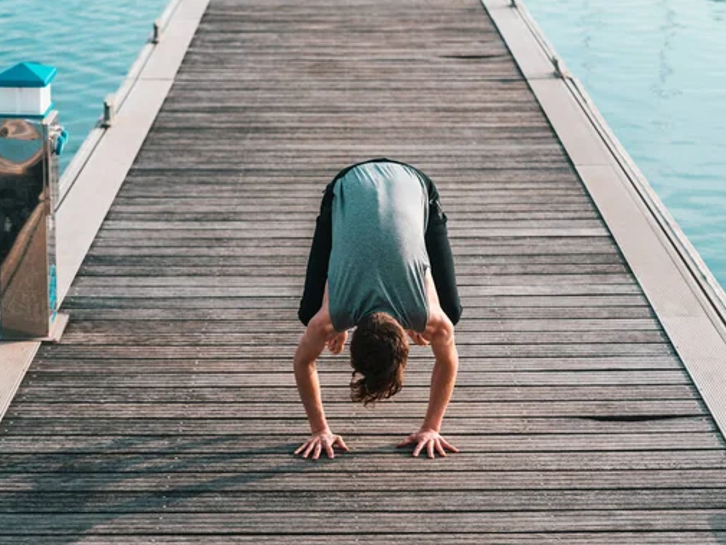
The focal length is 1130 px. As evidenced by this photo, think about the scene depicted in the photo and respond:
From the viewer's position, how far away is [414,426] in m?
4.42

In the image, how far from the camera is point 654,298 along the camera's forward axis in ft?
17.8

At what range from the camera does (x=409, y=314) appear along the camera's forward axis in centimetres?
366

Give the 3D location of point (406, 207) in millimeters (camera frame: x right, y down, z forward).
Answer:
(145, -217, 3813)

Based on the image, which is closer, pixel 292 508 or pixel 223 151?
pixel 292 508

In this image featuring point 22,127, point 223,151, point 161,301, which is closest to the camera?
point 22,127

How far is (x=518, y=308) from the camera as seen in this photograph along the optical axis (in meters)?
5.36

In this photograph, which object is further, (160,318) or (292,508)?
(160,318)

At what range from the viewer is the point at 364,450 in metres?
4.26

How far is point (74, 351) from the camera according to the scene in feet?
16.0

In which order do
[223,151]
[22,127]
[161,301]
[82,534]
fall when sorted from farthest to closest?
[223,151] > [161,301] > [22,127] > [82,534]

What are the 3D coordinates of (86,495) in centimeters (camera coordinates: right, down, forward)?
(-96, 78, 396)

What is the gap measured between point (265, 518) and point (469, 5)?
25.1ft

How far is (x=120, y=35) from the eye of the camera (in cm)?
1402

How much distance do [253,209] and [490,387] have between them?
7.21 ft

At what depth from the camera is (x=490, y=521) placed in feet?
12.7

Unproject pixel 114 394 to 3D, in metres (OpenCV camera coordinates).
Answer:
(-1.01, 0.49, 4.58)

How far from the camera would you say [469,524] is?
386cm

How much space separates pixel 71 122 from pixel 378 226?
26.7 feet

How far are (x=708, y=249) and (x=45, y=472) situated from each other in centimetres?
617

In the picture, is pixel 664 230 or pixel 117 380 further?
pixel 664 230

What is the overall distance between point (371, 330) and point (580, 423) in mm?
1358

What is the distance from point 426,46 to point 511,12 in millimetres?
1294
